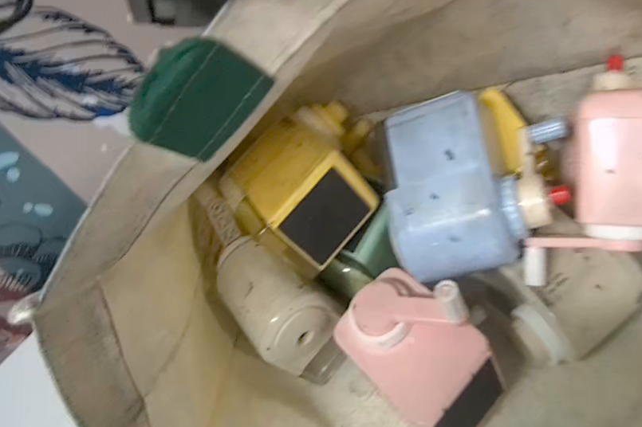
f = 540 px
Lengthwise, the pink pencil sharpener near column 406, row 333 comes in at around 0.087 m.
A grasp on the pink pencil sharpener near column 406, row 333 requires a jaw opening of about 0.056 m.
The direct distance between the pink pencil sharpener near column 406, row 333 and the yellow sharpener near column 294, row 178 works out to 0.095 m.
